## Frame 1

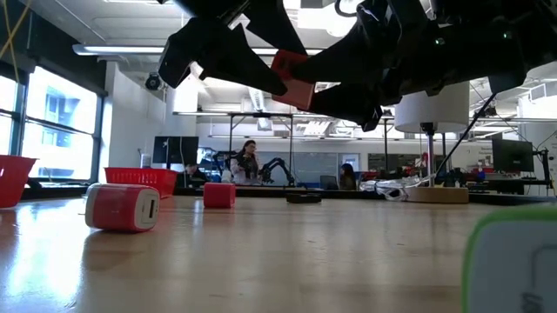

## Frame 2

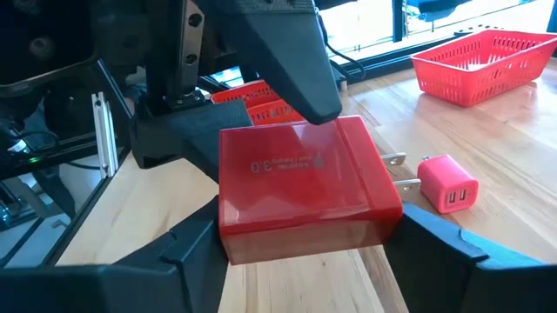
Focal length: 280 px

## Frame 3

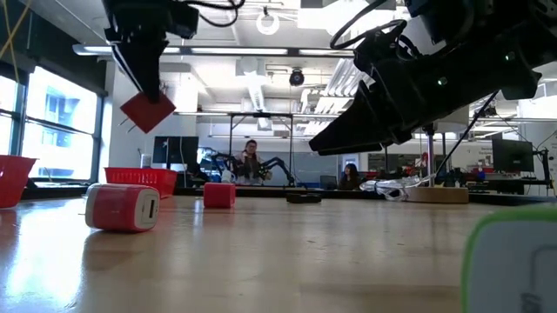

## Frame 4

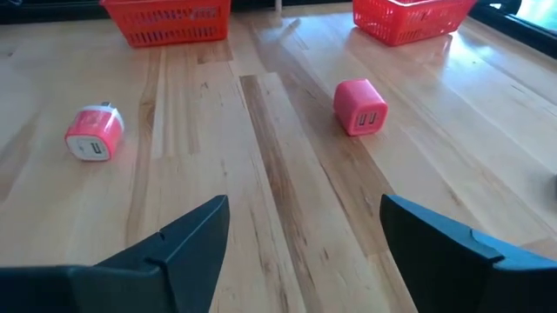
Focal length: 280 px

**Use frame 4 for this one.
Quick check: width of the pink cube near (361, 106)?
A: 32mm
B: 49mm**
B: 49mm

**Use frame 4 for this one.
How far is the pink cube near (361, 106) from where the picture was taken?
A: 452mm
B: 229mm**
B: 229mm

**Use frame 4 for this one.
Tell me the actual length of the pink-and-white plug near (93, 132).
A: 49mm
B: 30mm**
A: 49mm

